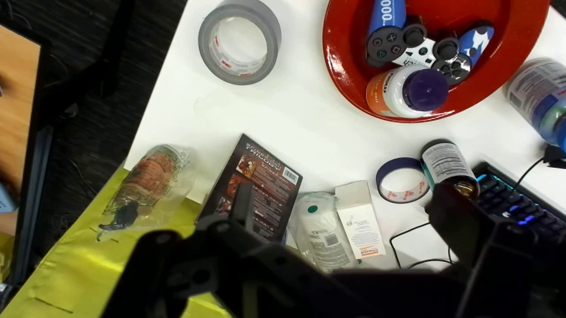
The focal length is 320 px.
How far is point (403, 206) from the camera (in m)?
0.62
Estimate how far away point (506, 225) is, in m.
0.12
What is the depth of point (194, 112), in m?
0.53
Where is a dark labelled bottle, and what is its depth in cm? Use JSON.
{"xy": [446, 164], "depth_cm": 46.6}
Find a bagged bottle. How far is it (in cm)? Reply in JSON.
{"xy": [150, 180], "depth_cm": 51.3}
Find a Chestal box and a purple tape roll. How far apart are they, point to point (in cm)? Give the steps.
Chestal box: pixel (358, 223), depth ≈ 56.8 cm
Purple tape roll: pixel (400, 162), depth ≈ 55.0 cm
Offset in the image plane ≈ 12.6 cm
Depth offset = 56.8 - 55.0 = 1.8 cm
Straight-line distance = √(offset in the image plane² + depth offset²) = √(12.6² + 1.8²) = 12.7 cm
